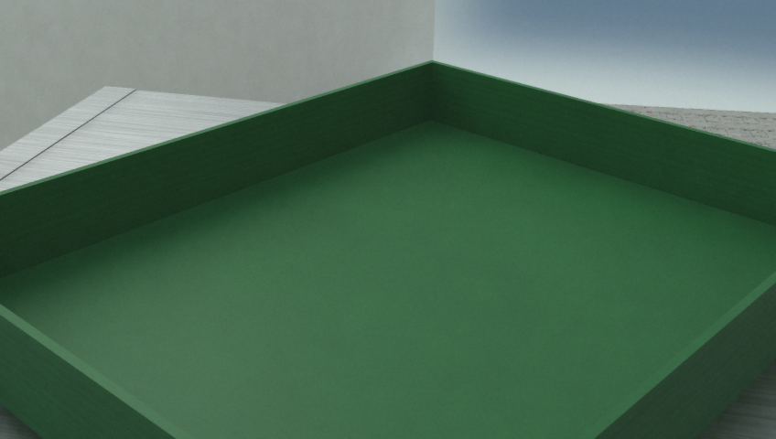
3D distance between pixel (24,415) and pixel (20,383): 9 mm
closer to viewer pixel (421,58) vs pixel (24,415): pixel (24,415)
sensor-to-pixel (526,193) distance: 341 mm
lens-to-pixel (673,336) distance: 258 mm
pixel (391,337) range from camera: 255 mm
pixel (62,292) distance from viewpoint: 273 mm
